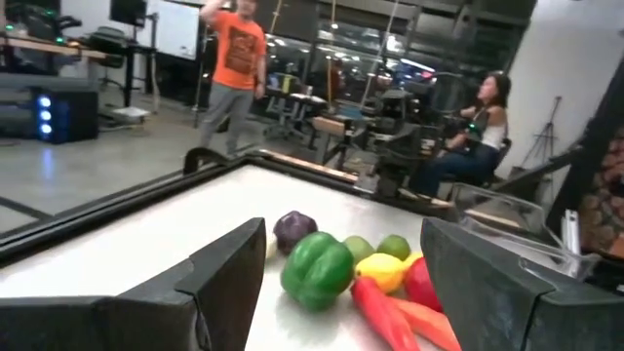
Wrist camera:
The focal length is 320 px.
### In a left-to-right scan of the image, is the carrot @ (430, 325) met before or after the midpoint? Format: JSON
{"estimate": "after"}

### If arms enter from the left and right edges of the photo and the nearer arm always does the grasp, should the right arm take the carrot? Format: JSON
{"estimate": "yes"}

